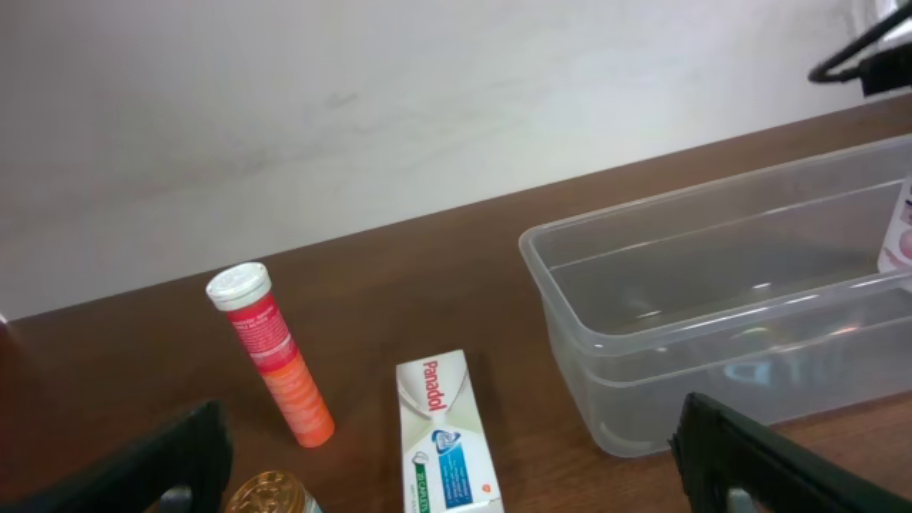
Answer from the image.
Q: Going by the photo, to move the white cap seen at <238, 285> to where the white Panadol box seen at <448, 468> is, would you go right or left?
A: Right
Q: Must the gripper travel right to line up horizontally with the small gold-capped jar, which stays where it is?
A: No
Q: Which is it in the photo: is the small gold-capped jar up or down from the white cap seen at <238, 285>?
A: Down
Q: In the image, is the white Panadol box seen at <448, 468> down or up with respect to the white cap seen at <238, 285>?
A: Down
